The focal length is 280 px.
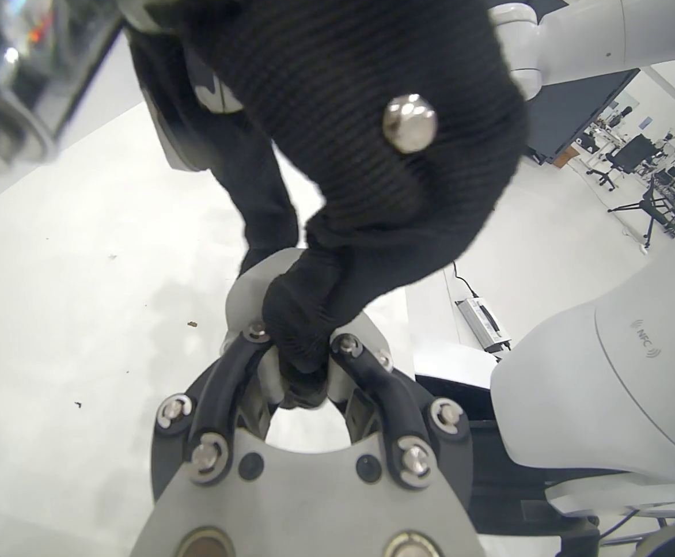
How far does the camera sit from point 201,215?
15.72 inches

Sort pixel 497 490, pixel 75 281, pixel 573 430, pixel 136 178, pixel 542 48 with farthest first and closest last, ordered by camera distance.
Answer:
1. pixel 497 490
2. pixel 136 178
3. pixel 542 48
4. pixel 573 430
5. pixel 75 281

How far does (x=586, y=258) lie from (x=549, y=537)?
278.3 cm

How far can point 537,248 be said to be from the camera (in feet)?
7.597

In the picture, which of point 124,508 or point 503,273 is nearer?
point 124,508

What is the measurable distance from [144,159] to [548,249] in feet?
9.359

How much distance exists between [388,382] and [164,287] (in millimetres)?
321

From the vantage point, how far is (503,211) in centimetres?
253.3

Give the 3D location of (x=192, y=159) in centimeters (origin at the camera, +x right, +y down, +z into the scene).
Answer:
(-4.1, -3.3, 7.2)

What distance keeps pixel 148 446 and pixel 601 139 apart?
6.232 metres

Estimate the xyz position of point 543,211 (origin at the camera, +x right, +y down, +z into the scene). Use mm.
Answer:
(2088, -677, 2890)

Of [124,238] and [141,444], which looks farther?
[124,238]

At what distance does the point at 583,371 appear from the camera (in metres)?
0.305

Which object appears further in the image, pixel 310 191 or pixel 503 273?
pixel 503 273

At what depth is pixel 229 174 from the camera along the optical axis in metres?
0.078

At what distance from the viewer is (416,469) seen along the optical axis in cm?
5.7

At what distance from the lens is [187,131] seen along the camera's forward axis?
6.4cm

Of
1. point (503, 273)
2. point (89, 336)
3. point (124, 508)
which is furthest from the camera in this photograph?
point (503, 273)

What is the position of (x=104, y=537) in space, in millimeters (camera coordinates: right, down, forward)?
(-173, 195, 173)

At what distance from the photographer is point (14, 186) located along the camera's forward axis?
297mm

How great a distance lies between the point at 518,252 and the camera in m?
2.160

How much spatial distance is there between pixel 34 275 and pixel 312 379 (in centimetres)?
36.2

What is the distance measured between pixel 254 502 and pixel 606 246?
4.068m
